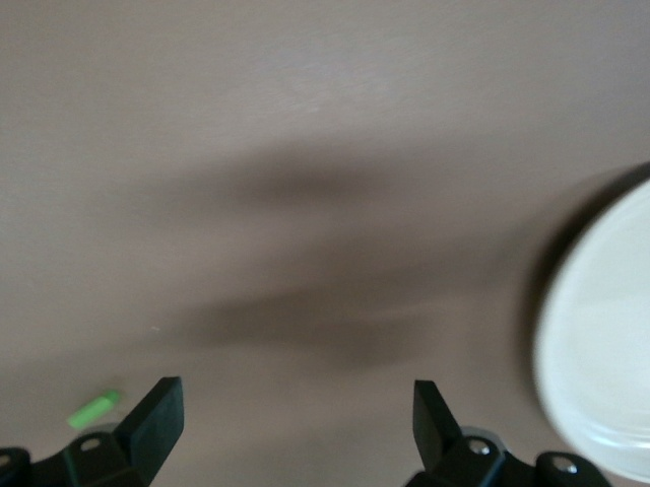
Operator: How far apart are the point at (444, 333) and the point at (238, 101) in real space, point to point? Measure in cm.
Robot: They're about 17.2 cm apart.
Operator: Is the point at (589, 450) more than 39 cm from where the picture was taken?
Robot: No
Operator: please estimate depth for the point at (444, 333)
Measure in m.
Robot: 0.231 m or so.
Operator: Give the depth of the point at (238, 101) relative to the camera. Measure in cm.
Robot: Approximately 19.8 cm.
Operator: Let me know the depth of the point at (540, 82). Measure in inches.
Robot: Its depth is about 7.7 in.
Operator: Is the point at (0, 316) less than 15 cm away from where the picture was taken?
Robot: No
